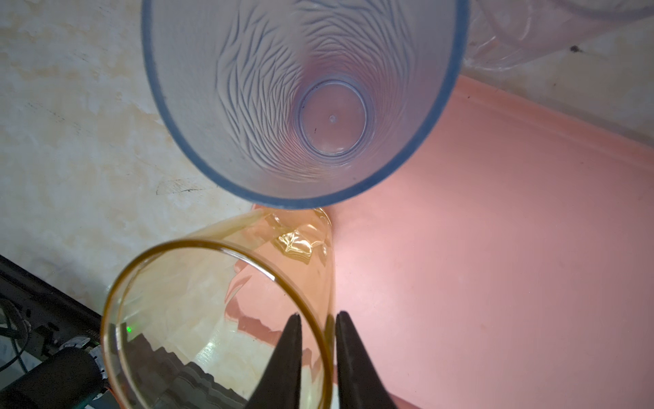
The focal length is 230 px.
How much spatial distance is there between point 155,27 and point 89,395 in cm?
34.7

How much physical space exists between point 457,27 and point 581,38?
20.4cm

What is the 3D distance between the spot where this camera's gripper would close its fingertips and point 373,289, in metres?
0.130

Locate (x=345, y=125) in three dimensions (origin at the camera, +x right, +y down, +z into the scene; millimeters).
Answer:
(23, -54, 191)

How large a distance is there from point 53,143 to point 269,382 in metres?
0.336

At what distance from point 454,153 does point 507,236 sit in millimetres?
77

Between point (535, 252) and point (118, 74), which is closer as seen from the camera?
point (535, 252)

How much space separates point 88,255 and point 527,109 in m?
0.440

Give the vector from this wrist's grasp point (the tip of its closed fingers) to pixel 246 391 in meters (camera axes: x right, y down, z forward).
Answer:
(-0.035, 0.044, 0.023)

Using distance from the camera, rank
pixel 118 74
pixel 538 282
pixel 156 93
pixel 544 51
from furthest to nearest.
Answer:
pixel 118 74, pixel 538 282, pixel 544 51, pixel 156 93

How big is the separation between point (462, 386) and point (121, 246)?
36.6cm

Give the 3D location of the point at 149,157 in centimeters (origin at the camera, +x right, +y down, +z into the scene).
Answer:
(-16.8, -3.4, 22.7)

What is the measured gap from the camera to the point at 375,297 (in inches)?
8.30

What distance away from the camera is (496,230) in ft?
0.613

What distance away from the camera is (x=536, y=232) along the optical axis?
18.3 centimetres

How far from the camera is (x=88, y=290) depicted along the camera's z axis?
26.3 cm

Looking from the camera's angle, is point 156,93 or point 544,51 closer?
point 156,93

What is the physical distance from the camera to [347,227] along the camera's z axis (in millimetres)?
205

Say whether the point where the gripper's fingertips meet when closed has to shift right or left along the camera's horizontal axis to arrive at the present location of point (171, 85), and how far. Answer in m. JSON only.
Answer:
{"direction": "left", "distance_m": 0.043}

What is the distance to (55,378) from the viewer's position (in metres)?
0.218

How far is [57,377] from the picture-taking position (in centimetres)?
21.9

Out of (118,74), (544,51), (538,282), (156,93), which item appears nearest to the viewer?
(156,93)

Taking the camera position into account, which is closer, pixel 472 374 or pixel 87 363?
pixel 472 374

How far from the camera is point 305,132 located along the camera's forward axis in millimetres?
196

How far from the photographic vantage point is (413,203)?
0.635 ft

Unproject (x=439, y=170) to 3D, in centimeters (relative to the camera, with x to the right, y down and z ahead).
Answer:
(9.9, -1.8, 18.7)

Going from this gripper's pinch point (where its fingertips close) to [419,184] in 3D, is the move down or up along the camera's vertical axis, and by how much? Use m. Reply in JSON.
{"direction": "up", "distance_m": 0.058}
